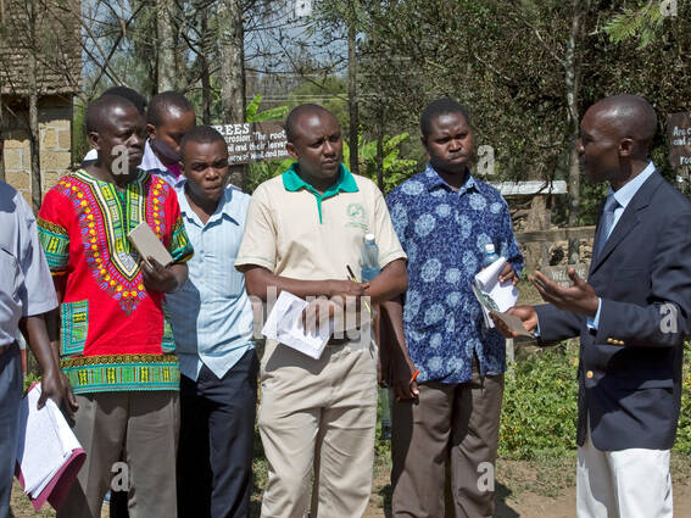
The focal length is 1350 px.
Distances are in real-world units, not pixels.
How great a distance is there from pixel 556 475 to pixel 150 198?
3726 millimetres

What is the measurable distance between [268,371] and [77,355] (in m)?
0.85

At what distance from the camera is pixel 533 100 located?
63.4 feet

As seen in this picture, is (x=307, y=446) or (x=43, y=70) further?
(x=43, y=70)

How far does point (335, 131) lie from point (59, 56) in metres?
11.1

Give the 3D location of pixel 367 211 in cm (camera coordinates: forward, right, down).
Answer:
(615, 10, -21)

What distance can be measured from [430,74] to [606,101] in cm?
1539

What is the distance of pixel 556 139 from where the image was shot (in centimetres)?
1966

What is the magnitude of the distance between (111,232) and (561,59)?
44.3 ft

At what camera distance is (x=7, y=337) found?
5.53m

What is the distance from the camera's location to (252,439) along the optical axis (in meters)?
6.66

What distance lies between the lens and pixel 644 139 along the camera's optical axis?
4.97m

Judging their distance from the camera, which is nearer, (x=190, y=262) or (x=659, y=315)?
(x=659, y=315)

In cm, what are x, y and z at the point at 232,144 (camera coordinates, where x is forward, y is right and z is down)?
(1067, -89, -89)

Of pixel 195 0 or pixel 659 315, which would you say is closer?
pixel 659 315

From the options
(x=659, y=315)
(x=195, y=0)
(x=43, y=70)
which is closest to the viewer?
(x=659, y=315)

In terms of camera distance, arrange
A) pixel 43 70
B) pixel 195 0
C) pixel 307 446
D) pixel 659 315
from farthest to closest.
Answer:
pixel 43 70 → pixel 195 0 → pixel 307 446 → pixel 659 315

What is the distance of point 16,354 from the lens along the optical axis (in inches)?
221

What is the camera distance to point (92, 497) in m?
5.93

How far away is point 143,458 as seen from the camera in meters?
5.97

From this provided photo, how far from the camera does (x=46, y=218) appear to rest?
5.96m

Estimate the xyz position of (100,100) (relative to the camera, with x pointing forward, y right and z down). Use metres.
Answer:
(6.01, -1.08, -0.69)

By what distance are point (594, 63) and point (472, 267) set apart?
12147 millimetres
